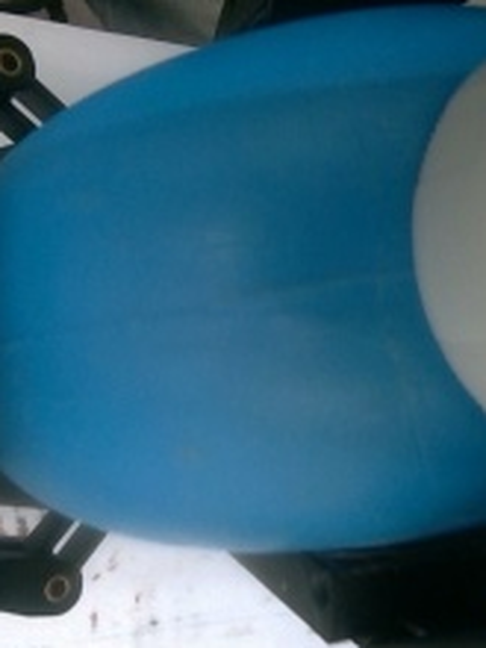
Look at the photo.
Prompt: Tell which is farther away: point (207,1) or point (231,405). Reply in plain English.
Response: Point (207,1), I'd say.

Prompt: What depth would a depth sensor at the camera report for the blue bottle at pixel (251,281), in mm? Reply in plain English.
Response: 63 mm.

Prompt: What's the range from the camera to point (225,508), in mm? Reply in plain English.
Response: Approximately 67 mm.

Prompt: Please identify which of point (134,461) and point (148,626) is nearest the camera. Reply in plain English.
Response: Point (134,461), by the look of it.

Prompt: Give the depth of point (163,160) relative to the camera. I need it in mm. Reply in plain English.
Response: Its depth is about 68 mm.

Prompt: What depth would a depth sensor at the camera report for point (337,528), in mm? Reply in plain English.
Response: 66 mm, roughly.

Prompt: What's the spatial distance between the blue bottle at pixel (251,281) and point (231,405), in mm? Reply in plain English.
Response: Somewhere around 12 mm.

